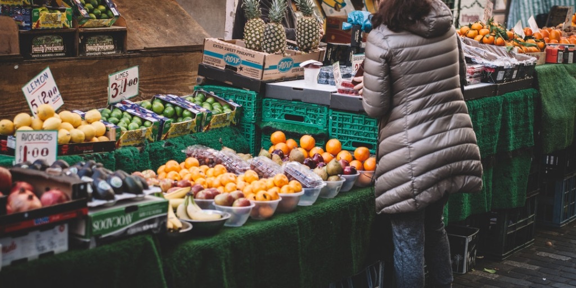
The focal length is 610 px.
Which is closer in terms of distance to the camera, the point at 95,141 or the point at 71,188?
the point at 71,188

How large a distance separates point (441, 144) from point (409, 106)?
0.29 m

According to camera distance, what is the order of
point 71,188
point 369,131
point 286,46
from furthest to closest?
point 286,46 → point 369,131 → point 71,188

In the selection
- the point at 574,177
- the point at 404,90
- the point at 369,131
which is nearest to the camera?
the point at 404,90

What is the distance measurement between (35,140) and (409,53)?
2063mm

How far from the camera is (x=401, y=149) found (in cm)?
355

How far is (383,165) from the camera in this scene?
364 centimetres

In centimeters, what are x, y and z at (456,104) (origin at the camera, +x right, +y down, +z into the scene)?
(99, -23, 362)

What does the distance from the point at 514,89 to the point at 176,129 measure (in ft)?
10.5

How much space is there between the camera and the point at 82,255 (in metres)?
2.34

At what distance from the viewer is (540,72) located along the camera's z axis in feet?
20.0

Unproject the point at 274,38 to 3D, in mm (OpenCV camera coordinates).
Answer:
(-112, -853, 4965)

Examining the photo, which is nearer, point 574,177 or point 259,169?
point 259,169

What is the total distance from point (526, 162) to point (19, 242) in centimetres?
481

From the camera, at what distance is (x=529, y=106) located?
581 cm

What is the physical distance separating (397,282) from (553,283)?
2.18 m

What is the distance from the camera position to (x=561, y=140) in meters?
6.18

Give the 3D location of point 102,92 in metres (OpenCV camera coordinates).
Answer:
(-2.03, -0.56, 6.70)

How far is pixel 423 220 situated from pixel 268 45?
80.0 inches

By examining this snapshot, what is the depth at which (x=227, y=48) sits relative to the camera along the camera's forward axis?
16.0 ft

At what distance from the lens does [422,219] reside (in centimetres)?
369

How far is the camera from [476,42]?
6664 mm

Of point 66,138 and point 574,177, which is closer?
point 66,138
